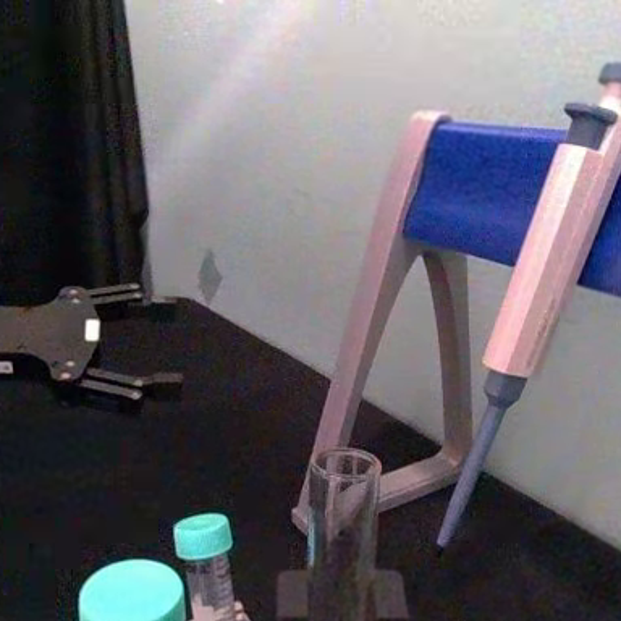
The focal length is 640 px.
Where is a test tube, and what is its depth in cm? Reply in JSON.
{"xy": [330, 581], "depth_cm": 14.3}
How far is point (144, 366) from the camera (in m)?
0.709
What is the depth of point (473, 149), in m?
0.343
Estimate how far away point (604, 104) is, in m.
0.260
